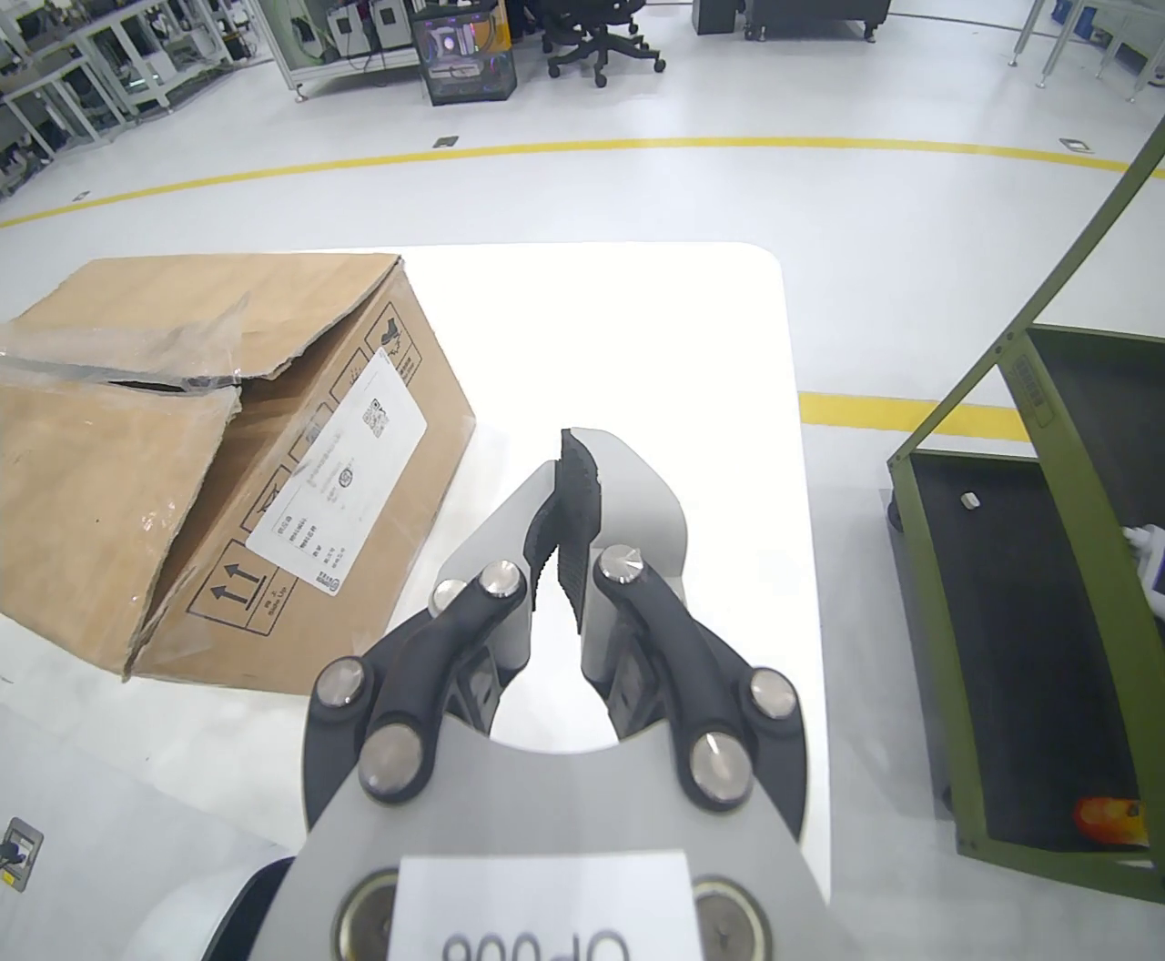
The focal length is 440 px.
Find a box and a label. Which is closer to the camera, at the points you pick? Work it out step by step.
Box: pixel (232, 449), depth ~ 19.9 cm
Label: pixel (317, 525), depth ~ 23.1 cm
Compare the depths: 19.9 < 23.1
Closer: box
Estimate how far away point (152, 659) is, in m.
0.15
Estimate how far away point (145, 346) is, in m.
0.23
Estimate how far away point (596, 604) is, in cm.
8.5
